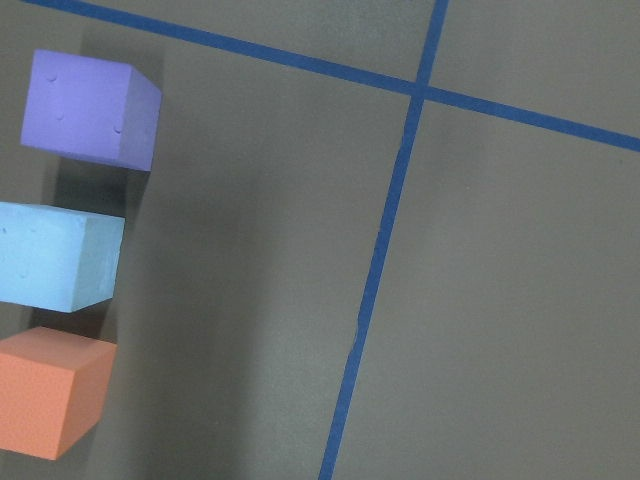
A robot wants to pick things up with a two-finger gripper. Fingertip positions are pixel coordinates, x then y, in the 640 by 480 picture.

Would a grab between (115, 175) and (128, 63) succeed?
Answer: Yes

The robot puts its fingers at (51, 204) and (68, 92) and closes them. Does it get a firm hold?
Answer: No

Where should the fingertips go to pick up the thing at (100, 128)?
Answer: [[64, 170], [107, 57]]

